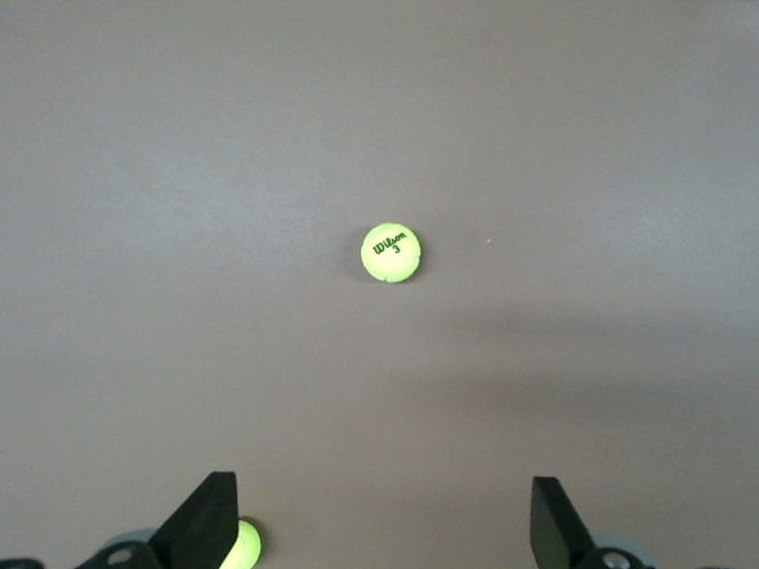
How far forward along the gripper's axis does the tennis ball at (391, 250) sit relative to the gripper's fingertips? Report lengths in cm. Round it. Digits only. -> 41
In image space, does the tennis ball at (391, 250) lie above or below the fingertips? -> above
